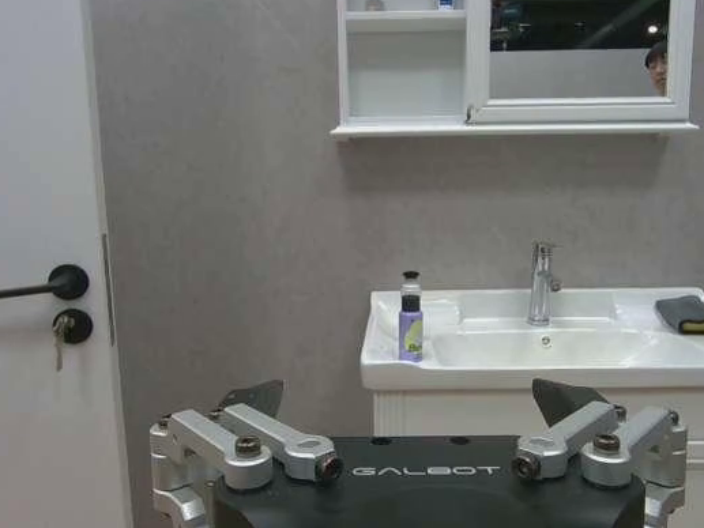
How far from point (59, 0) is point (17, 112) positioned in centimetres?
16.1

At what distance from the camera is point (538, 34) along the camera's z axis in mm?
1132

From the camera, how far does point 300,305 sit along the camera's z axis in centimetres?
134.1

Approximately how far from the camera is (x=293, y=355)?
1.362 metres

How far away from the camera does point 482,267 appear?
1.289 metres

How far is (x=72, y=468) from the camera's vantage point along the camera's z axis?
81.8 cm

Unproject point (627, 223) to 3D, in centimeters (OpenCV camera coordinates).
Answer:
(66.2, -9.7, 124.7)

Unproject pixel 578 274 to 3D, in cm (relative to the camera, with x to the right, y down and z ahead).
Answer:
(55.2, 2.5, 127.3)

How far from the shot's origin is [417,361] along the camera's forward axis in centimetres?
97.6

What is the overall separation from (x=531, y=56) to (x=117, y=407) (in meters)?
1.053

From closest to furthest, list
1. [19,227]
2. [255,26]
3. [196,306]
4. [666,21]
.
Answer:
[19,227], [666,21], [255,26], [196,306]

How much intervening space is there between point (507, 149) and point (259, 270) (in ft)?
2.187

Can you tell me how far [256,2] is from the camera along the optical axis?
4.091ft

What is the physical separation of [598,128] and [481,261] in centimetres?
39.6

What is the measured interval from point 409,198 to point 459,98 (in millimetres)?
260

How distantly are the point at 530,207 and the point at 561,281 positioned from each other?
19.8 cm

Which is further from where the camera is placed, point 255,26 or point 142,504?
point 142,504

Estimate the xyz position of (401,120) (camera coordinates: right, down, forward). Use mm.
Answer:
(109, -317, 1178)

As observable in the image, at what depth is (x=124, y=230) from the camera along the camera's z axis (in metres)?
1.352

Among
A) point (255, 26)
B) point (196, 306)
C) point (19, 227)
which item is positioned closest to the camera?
point (19, 227)

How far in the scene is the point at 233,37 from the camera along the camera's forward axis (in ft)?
4.143

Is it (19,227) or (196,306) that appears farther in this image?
(196,306)
